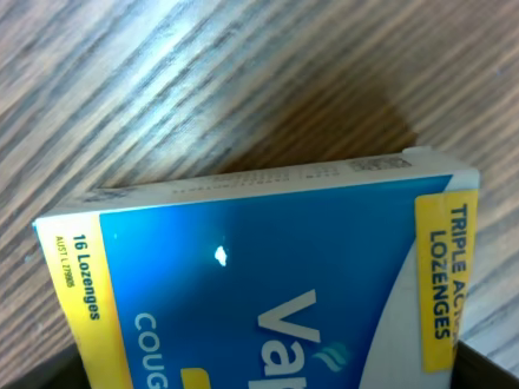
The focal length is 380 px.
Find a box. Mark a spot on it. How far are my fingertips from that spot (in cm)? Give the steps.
Where the fingertips would meet: at (265, 351), depth ≈ 9.5 cm
Box: at (261, 287), depth ≈ 6.7 cm
Forward = object depth − fingertip depth = 6.7 − 9.5 = -2.8 cm
Right of the fingertips ≈ -0.1 cm
Down from the fingertips ≈ -2.2 cm
Straight-line distance = √(forward² + right² + down²) = √((-2.8)² + (-0.1)² + (-2.2)²) = 3.6 cm
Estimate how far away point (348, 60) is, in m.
0.09
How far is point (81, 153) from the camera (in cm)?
9.3
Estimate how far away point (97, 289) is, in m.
0.07
